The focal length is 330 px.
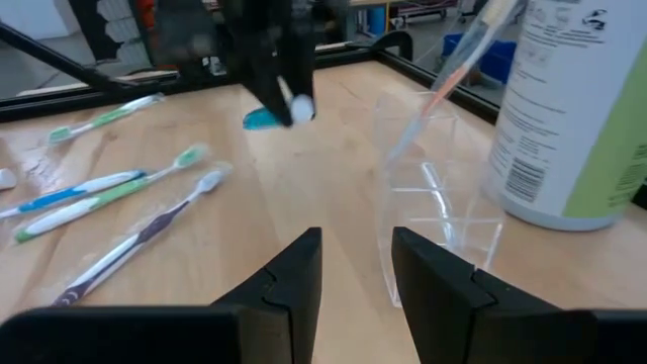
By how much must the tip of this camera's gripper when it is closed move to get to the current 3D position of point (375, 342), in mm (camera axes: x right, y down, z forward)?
(20, 78, 90)

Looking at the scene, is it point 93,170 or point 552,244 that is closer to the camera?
point 552,244

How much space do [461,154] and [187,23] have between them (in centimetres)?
29.7

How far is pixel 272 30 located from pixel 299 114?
74 mm

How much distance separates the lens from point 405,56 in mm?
696

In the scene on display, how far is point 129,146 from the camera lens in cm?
43.7

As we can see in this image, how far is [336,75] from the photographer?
2.044 ft

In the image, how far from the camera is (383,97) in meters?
0.518

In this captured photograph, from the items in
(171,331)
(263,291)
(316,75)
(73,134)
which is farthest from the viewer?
(316,75)

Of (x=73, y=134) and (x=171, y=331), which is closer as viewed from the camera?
(x=171, y=331)

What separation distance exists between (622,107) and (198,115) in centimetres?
49.1

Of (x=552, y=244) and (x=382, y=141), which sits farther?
(x=382, y=141)

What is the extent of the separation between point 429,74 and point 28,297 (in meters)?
0.559

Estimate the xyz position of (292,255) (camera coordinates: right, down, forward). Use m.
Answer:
(-0.008, 0.018, 0.081)

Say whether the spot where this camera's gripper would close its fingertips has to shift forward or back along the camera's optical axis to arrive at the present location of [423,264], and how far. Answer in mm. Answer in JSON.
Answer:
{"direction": "back", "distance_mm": 30}

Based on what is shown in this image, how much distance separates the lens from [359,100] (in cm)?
51.3

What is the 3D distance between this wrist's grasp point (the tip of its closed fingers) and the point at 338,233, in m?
0.171

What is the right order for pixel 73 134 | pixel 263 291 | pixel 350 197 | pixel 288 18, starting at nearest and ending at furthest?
1. pixel 263 291
2. pixel 288 18
3. pixel 350 197
4. pixel 73 134

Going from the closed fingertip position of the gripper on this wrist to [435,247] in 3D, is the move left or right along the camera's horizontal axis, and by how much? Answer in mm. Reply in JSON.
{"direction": "right", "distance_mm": 19}

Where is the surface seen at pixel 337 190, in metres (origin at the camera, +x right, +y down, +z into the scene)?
(0.012, 0.006, 0.327)

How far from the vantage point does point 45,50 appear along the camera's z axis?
1.670 ft

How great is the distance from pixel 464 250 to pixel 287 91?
0.689 feet

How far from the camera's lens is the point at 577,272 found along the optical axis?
230 millimetres

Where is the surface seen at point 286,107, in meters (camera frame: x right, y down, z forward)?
(-0.035, -0.069, 0.296)

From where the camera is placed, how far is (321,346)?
200mm

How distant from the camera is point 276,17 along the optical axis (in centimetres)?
27.2

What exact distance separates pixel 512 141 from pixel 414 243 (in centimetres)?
21.0
